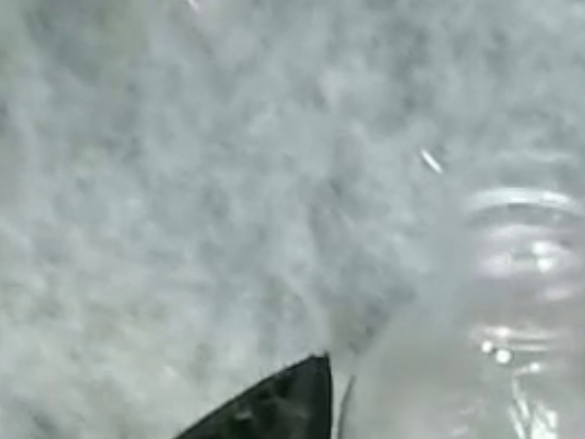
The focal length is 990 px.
As far as I can tell, the surface at x=113, y=179 is 126 mm from the camera.
The camera sees the surface at x=45, y=60 at a depth of 121 mm.
Relative to the camera, the surface at x=144, y=146 sits at a depth of 124 mm.
